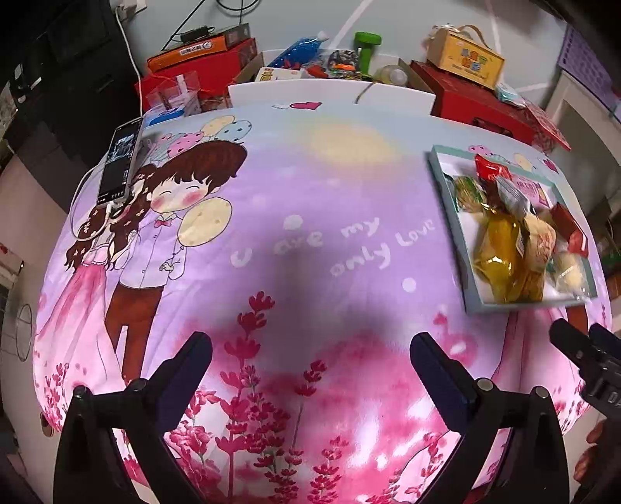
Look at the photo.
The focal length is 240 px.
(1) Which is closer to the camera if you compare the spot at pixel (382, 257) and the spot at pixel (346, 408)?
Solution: spot at pixel (346, 408)
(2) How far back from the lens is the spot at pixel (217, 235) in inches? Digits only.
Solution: 9.2
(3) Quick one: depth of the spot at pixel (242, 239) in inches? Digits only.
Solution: 9.1
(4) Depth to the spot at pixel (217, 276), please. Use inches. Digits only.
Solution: 8.4
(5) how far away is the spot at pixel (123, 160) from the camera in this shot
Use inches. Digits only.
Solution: 10.4
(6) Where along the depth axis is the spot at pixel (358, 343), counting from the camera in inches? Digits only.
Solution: 7.3
